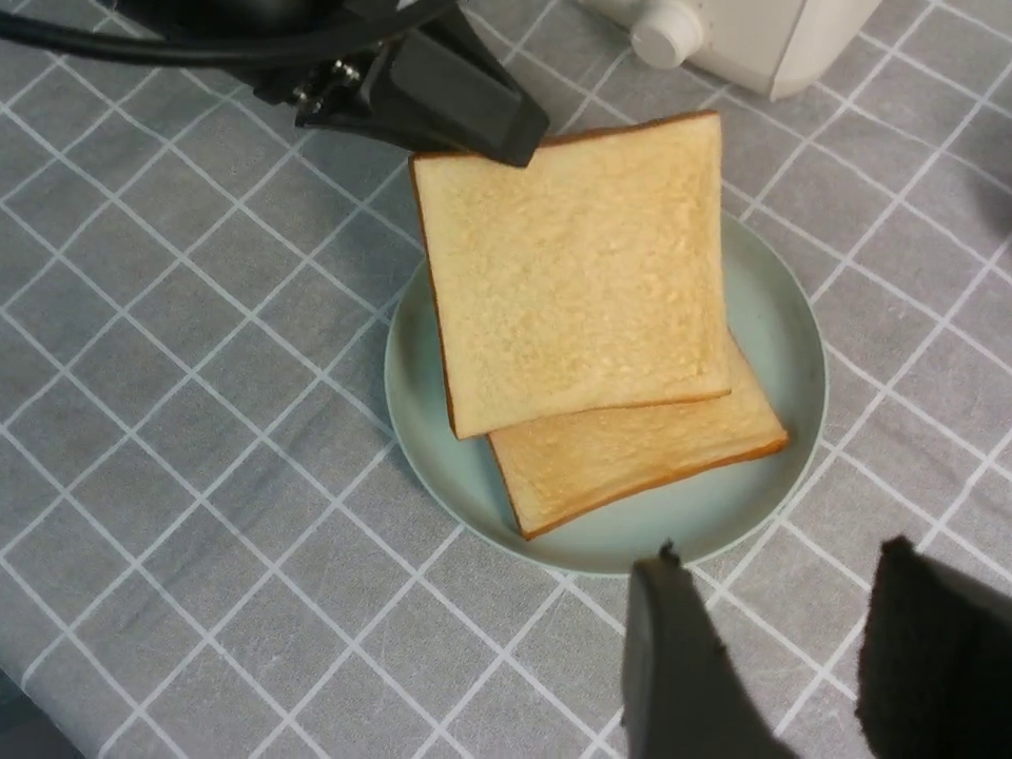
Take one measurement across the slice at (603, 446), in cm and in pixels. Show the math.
Actual size ≈ 11.4 cm
Endpoints: (505, 481), (762, 390)
Size in pixels = √((762 - 505)² + (481 - 390)²) = 273 px
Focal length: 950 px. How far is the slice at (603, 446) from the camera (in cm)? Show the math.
Depth = focal length × actual size / size in pixels = 950 × 11.4 / 273 = 39.7 cm
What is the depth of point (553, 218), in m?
0.386
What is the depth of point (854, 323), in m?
0.426
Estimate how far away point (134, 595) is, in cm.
41.5
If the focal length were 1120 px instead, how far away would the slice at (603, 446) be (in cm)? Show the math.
Depth = focal length × actual size / size in pixels = 1120 × 11.4 / 273 = 46.8 cm
